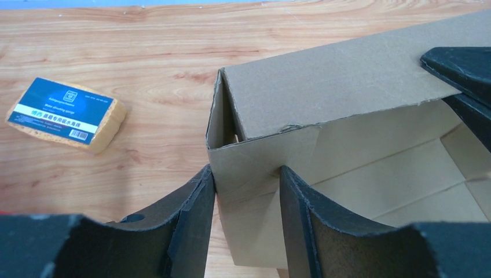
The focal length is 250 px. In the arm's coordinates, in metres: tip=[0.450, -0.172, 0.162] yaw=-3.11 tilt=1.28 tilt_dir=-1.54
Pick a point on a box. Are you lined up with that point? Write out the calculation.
Box: pixel (333, 110)
Where the gripper would land if lowered vertically: (247, 170)
Offset right in the picture ~ 0.042 m
Offset up in the picture ~ 0.022 m
Picture right, in the arm's axes = (cos(yaw), sin(yaw)) = (cos(-3.11), sin(-3.11)) = (-1.000, -0.032)
Picture up, in the arm's axes = (-sin(yaw), cos(yaw)) = (0.032, -1.000)
Move = offset right * picture right + offset up * picture up = 0.042 * (-1.000, -0.032) + 0.022 * (0.032, -1.000) = (-0.041, -0.023) m
New position = tip + move = (0.450, -0.172) + (-0.041, -0.023) = (0.409, -0.195) m
Length of the move = sqrt((-0.041)**2 + (-0.023)**2) = 0.047 m
Lined up (within 0.02 m)? 0.047 >= 0.02, so no
